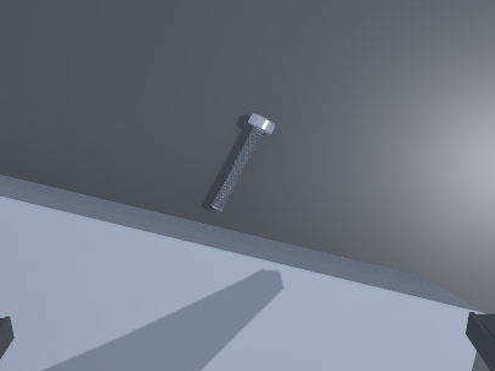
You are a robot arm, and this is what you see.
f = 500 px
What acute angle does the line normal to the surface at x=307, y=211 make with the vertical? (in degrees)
0 degrees

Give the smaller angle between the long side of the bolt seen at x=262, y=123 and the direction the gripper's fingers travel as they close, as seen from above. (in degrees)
61 degrees

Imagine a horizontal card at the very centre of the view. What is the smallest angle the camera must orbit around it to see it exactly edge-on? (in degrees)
88 degrees

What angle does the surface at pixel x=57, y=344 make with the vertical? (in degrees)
90 degrees

